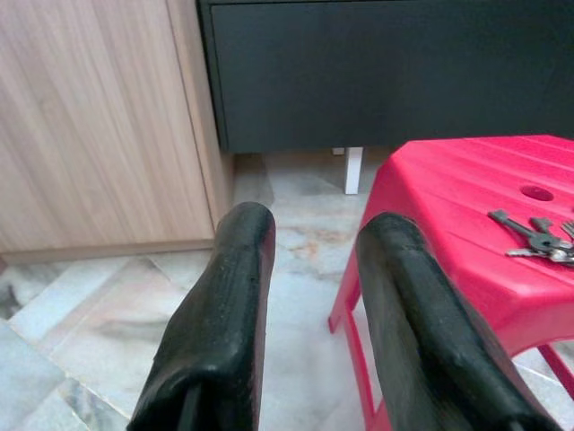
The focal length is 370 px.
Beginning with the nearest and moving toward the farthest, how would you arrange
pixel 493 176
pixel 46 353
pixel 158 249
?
pixel 493 176
pixel 46 353
pixel 158 249

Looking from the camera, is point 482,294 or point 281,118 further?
point 281,118

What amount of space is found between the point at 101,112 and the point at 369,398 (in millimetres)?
652

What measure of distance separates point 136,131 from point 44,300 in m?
0.488

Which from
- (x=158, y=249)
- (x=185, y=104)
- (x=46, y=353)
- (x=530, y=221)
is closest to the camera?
(x=530, y=221)

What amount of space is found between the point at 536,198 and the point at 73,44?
2.223ft

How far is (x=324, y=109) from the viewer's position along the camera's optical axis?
86.1cm

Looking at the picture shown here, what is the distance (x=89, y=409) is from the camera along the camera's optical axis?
0.661 m

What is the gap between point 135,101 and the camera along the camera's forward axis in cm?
63.7

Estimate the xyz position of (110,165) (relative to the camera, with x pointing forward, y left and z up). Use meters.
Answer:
(0.719, 0.352, 0.097)

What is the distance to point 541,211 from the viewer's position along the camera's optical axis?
1.190 feet

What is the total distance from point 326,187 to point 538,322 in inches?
36.16

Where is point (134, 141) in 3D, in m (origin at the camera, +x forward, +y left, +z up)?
(0.689, 0.293, 0.139)

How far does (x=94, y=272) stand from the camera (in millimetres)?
911

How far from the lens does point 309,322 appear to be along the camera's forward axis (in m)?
0.794

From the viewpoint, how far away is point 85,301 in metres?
0.845

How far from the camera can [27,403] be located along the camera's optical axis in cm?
67.3

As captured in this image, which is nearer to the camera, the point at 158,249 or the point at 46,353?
the point at 46,353

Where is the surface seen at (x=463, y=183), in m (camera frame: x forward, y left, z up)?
(0.405, -0.194, 0.035)

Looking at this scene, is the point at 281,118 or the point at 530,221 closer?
the point at 530,221

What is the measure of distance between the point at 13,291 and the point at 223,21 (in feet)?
2.585

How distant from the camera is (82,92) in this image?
62.1 cm

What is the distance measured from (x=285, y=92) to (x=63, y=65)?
1.415 feet
